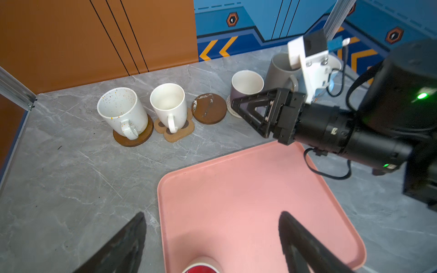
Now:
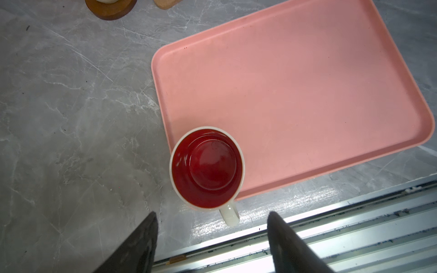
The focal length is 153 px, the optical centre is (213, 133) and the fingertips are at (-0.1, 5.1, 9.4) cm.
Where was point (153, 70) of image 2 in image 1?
[158, 191]
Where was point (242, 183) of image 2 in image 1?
out of view
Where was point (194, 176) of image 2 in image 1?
out of view
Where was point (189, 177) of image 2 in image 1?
out of view
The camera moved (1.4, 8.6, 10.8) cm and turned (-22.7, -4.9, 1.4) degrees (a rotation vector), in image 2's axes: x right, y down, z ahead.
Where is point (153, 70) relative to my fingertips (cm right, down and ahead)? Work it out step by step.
In image 1: (158, 191)
Lens distortion: small, but non-square pixels can throw off triangulation
Estimated depth ≈ 27.1 cm
Right of the camera ≈ -10.5 cm
Down from the camera ≈ -10.4 cm
From the fingertips = (right, down, depth) - fingertips = (-10.5, -10.4, 27.1) - (-0.1, 5.1, 9.4) = (-10.4, -15.5, 17.7) cm
If I closed now, would that point be between the fingertips? no
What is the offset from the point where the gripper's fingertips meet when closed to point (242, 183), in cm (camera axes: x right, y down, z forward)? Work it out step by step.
In image 1: out of view, so can't triangulate
Estimated depth ≈ 16.0 cm
Right of the camera ≈ 3.0 cm
Down from the camera ≈ 4.9 cm
From the fingertips = (right, down, depth) - fingertips = (3.0, 4.9, 16.0) - (-0.1, 5.1, 9.4) = (3.1, -0.2, 6.6) cm
If I closed now, would that point be between the fingertips? no
